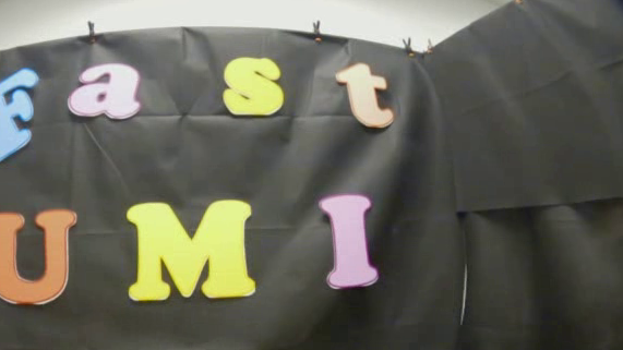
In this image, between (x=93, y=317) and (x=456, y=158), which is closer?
(x=93, y=317)

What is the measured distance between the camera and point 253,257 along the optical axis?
0.978m

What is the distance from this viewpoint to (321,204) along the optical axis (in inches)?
43.82

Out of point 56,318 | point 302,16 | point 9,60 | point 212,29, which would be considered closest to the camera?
point 56,318

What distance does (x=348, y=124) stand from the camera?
126.6cm

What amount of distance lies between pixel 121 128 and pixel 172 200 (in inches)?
12.20

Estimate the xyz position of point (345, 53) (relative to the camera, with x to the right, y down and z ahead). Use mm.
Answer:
(180, -582, 1416)

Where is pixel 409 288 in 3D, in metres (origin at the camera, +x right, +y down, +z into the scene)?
(0.353, 0.400, 1.108)

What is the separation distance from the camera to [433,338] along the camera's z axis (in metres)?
1.072

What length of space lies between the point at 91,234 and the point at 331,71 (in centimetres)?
108.8

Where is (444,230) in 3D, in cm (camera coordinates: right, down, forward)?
(50.2, 19.4, 122.3)

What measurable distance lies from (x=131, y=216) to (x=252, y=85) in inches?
25.59

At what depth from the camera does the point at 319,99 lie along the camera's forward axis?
4.166ft

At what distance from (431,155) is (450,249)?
395mm

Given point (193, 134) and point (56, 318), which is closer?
point (56, 318)

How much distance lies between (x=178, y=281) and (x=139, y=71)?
0.801m

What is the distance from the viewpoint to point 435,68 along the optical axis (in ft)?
4.820

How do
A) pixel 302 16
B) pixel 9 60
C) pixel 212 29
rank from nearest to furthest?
pixel 9 60, pixel 212 29, pixel 302 16

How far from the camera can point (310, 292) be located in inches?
38.64

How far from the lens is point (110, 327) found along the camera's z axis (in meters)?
0.749

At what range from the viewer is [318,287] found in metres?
0.996

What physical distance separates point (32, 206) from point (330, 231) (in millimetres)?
905
